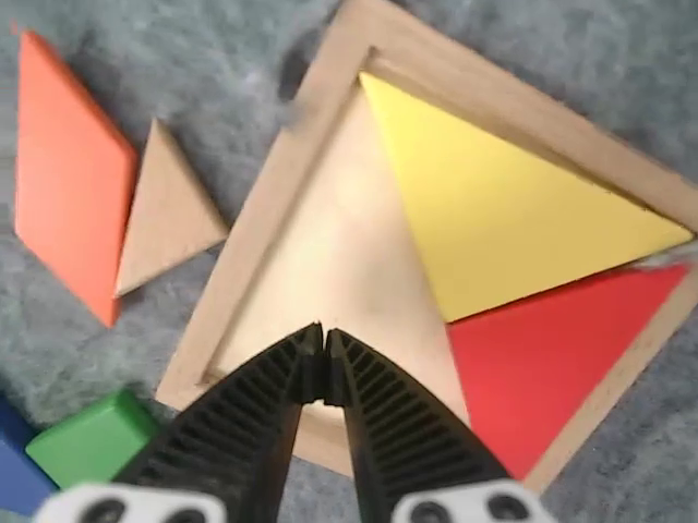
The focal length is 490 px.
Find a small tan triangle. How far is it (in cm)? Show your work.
Position in the image: (164, 214)
Edges: (131, 207), (228, 230)
Apparent size = √((228 - 131)² + (230 - 207)²) = 100 px
Real size ≈ 2.6 cm
Depth = focal length · real size / apparent size = 490 · 2.6 / 100 = 12.7 cm
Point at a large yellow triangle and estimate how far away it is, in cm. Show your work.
Position in the image: (492, 214)
Edges: (446, 319), (528, 152)
Apparent size = √((528 - 446)² + (319 - 152)²) = 186 px
Real size ≈ 5.1 cm
Depth = focal length · real size / apparent size = 490 · 5.1 / 186 = 13.4 cm
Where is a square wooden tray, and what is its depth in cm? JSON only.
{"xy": [267, 214], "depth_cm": 13.5}
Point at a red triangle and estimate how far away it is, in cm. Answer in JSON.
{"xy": [545, 364], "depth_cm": 14.7}
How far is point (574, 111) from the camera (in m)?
0.129
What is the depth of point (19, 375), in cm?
15.5
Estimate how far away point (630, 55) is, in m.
0.125
